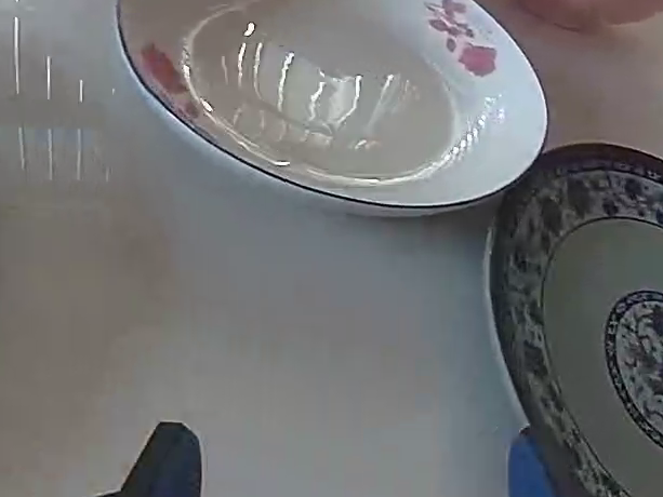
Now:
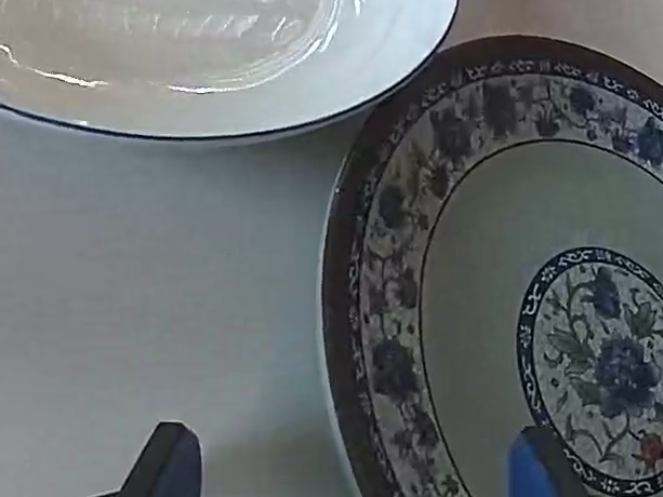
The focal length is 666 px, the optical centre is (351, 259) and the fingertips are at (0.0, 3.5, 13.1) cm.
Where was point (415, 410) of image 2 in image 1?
[548, 386]
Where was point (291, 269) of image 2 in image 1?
[455, 304]
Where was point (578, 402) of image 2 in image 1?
[650, 392]
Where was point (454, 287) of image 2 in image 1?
[561, 313]
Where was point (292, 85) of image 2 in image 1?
[444, 178]
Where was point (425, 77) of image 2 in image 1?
[532, 174]
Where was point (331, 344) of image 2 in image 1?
[500, 340]
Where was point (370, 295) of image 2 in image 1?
[516, 313]
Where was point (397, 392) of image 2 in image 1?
[537, 373]
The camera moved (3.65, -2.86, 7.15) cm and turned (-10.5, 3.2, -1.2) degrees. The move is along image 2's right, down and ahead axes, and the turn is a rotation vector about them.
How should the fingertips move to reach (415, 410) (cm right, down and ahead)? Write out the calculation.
Same point in image 1: (548, 386)
Lens distortion: small
Corrected for the turn = (548, 386) rotated by (10.5, -3.2, 1.2) degrees = (504, 265)
Disparity in y = 265 − 410 = -145 px
Pixels from centre = 265 − 259 = 6 px
Depth = (focal length × move down − pixels from centre × move ahead) / disparity = (666 × (-2.86) − 6 × 7.15) / (-145) = (-1904.76 − 42.9) / (-145) = -1947.66 / (-145) = 13.4 cm
Right of the camera = (x − centre x) × depth / focal length = (415 − 351) × 13.4 / 666 = 1.3 cm
Down from the camera = (y − centre y) × depth / focal length = (410 − 259) × 13.4 / 666 = 3.0 cm
Offset = (right, down, depth) − fingertips = (1.3, 3.0, 13.4) − (0.0, 3.5, 13.1) = (1.3, -0.5, 0.3) cm
Would closing now pinch that exact spot? yes
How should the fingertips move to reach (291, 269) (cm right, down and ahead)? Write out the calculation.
Same point in image 1: (455, 304)
Lens distortion: small
Corrected for the turn = (455, 304) rotated by (10.5, -3.2, 1.2) degrees = (418, 183)
Disparity in x = 418 − 291 = 127 px
Pixels from centre = 418 − 351 = 67 px
Depth = (focal length × move right − pixels from centre × move ahead) / disparity = (666 × 3.65 − 67 × 7.15) / 127 = (2430.9 − 479.05) / 127 = 1951.85 / 127 = 15.4 cm
Right of the camera = (x − centre x) × depth / focal length = (291 − 351) × 15.4 / 666 = -1.4 cm
Down from the camera = (y − centre y) × depth / focal length = (269 − 259) × 15.4 / 666 = 0.2 cm
Offset = (right, down, depth) − fingertips = (-1.4, 0.2, 15.4) − (0.0, 3.5, 13.1) = (-1.4, -3.3, 2.3) cm
Would closing now pinch that exact spot? no
